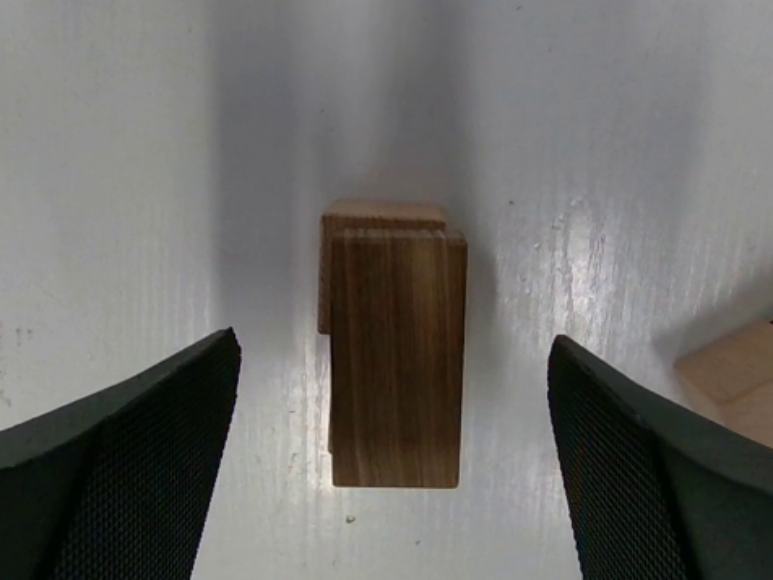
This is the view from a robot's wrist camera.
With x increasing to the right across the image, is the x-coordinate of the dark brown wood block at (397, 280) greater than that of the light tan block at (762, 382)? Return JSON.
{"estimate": "no"}
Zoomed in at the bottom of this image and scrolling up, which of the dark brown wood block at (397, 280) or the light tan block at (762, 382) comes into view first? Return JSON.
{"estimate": "the light tan block"}
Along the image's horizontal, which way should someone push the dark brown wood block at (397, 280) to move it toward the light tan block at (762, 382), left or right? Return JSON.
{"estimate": "right"}
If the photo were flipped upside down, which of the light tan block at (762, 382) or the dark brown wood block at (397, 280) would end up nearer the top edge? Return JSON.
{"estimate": "the light tan block"}
